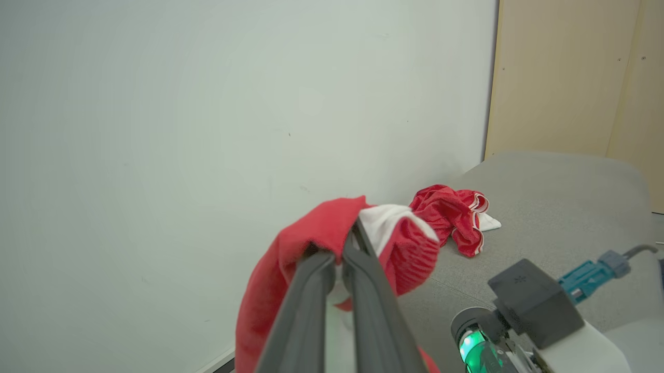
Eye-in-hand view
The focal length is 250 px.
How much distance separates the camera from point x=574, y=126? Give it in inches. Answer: 44.9 inches
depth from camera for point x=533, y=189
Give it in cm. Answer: 69.1 centimetres
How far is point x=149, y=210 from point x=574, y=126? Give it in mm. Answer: 1685 millimetres
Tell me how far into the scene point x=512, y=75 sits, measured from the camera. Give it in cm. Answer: 127.0 centimetres
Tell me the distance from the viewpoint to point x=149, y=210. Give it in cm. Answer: 50.5 centimetres
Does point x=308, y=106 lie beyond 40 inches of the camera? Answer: No
